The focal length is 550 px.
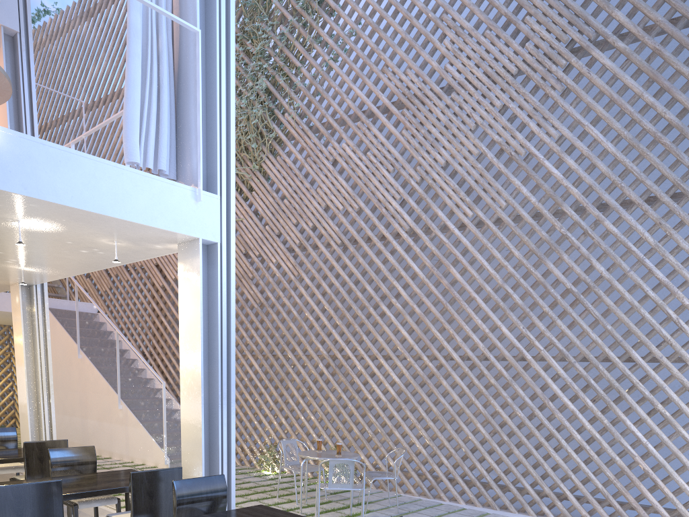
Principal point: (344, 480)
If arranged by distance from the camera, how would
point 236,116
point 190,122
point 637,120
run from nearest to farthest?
1. point 190,122
2. point 637,120
3. point 236,116

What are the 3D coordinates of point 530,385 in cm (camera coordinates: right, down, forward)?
(106, -54, 315)

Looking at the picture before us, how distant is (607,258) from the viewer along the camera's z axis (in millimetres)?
3843

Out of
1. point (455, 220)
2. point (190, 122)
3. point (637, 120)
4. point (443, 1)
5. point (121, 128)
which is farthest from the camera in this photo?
point (121, 128)

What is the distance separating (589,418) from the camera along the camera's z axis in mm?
4048

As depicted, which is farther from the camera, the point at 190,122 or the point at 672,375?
the point at 672,375

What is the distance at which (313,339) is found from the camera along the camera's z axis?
4.01 metres

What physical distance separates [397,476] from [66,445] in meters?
1.71

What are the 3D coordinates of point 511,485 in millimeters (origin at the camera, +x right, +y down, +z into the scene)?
(993, 27, 3287)

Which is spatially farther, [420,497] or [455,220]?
[455,220]

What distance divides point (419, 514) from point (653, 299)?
1602 millimetres

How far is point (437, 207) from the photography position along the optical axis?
3.34 m

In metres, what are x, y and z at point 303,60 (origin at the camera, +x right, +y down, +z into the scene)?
(-0.28, -2.91, 3.82)

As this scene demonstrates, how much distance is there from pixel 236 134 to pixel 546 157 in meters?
2.22

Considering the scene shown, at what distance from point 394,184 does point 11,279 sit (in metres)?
2.33

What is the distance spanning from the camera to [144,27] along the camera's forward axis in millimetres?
1896

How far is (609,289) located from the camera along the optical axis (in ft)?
9.51

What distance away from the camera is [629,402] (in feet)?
9.39

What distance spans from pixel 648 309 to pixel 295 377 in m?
2.47

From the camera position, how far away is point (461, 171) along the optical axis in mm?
3218

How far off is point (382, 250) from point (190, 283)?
1.87 metres

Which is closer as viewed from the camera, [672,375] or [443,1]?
[672,375]

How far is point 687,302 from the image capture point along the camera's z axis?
105 inches
